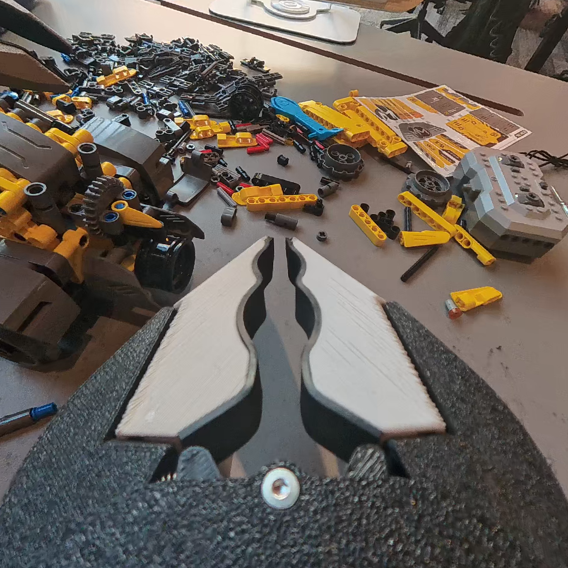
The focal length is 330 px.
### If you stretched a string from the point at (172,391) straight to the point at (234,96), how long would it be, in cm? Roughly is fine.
30 centimetres

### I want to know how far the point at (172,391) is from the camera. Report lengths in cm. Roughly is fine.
7 centimetres

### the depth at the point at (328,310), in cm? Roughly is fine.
9 centimetres

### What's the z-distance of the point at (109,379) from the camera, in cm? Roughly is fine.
7 centimetres

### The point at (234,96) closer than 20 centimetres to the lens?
no

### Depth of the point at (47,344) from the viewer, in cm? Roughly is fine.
15 centimetres

